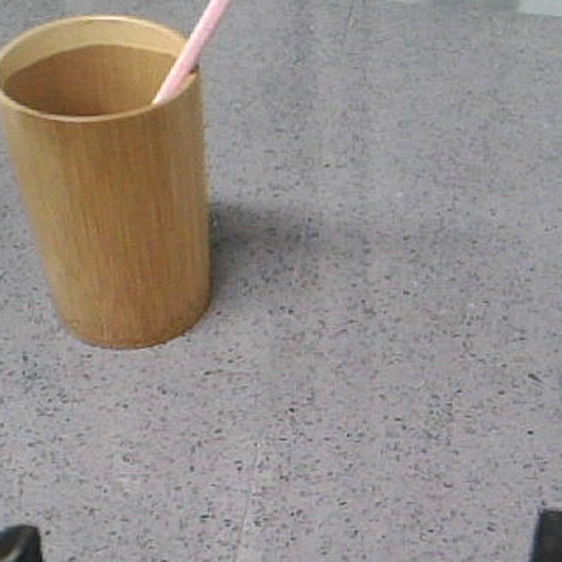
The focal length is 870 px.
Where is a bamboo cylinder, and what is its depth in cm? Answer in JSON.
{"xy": [108, 164], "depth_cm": 33.3}
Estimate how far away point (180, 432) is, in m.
0.384
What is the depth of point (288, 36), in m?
0.615
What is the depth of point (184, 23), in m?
0.621
